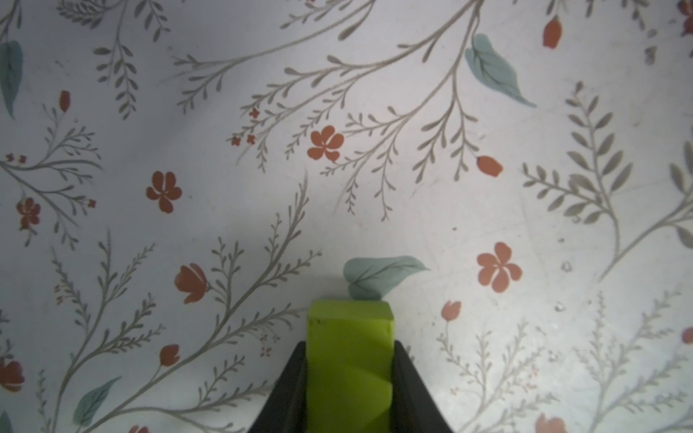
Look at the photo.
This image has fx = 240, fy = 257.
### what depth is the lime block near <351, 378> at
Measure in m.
Approximately 0.081 metres.

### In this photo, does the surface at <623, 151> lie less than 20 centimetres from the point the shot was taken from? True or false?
true

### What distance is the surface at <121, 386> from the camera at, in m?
It's roughly 0.110 metres from the lens.

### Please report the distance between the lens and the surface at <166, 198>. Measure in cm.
The surface at <166, 198> sits about 10.6 centimetres away.

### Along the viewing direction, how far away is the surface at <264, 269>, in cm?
Looks like 10.2 centimetres.

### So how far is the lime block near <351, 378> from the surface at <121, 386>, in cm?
Looks like 11.0 centimetres.

